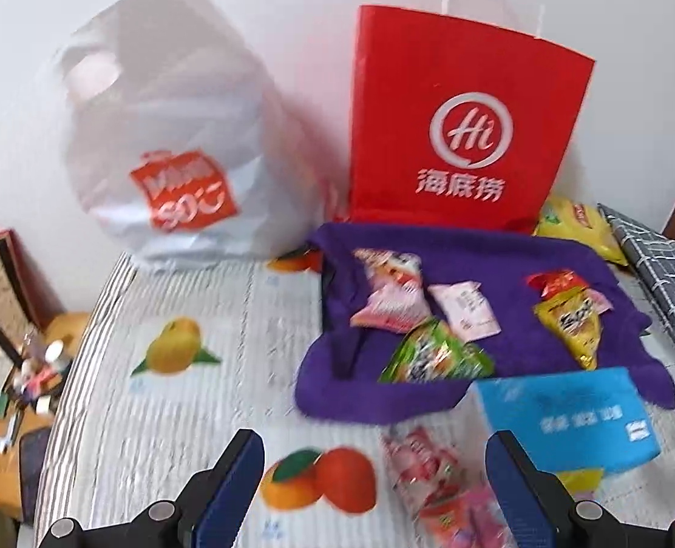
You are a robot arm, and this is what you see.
1. Could you estimate how far the spot at column 602, row 449 is from the camera, in cm?
The spot at column 602, row 449 sits about 18.6 cm away.
2. Could you estimate how far the spot at column 498, row 106 is from the camera, in cm?
The spot at column 498, row 106 sits about 32.1 cm away.
3. Could you estimate how far the spot at column 132, row 263 is from the camera, in cm?
The spot at column 132, row 263 sits about 39.1 cm away.
4. Could you estimate how far the spot at column 99, row 171 is from the camera, in cm?
The spot at column 99, row 171 sits about 29.8 cm away.
5. Could you estimate how far the spot at column 167, row 148 is from the camera, in cm?
The spot at column 167, row 148 sits about 28.5 cm away.
6. Could you estimate how far the spot at column 118, row 402 is from the camera, in cm?
The spot at column 118, row 402 sits about 27.1 cm away.
